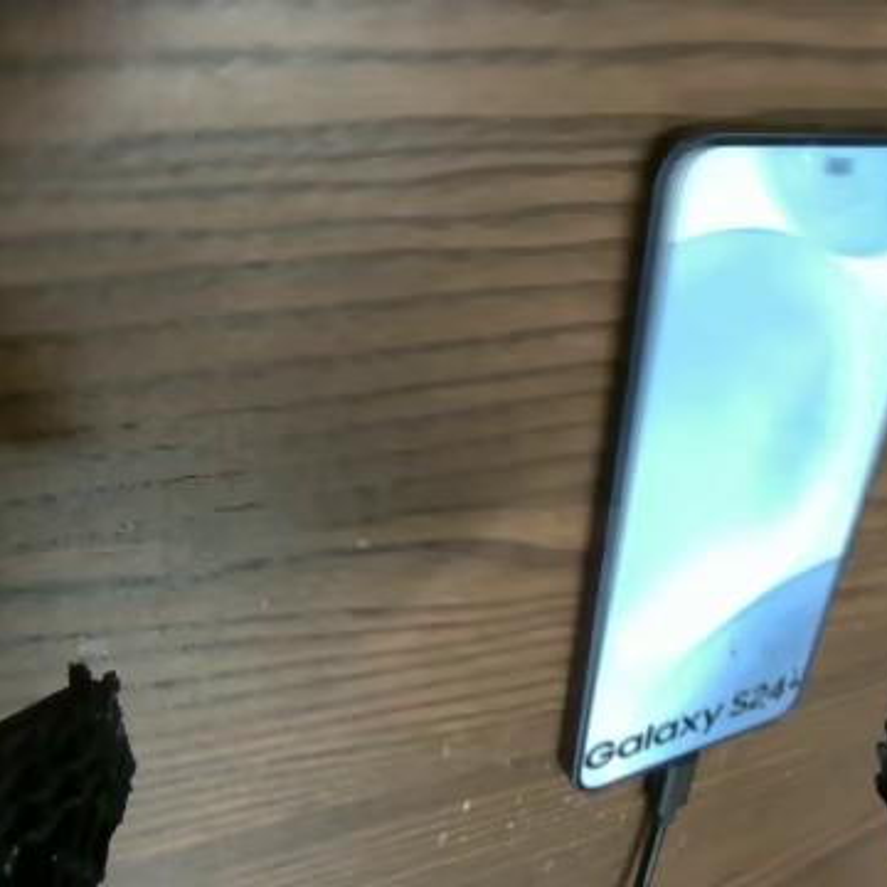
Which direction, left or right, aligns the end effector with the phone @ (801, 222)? right
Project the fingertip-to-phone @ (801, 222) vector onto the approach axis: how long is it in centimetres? 7.8 centimeters
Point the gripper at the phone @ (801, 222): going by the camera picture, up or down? up
